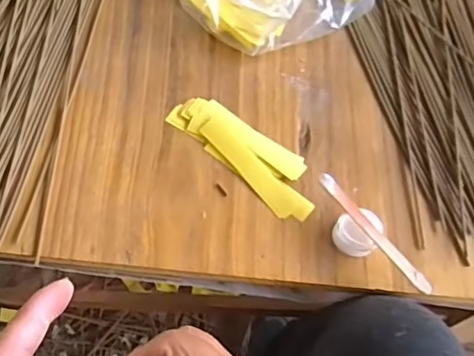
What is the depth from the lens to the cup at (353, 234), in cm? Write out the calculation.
Edge pixels: (331, 232), (383, 232)
True span parallel to the image plane ≈ 4.4 cm
Span in pixels = 383 - 331 = 52 px
Focal length ≈ 530 px
Depth = focal length * true span / span in pixels = 530 * 4.4 / 52 = 44.8 cm
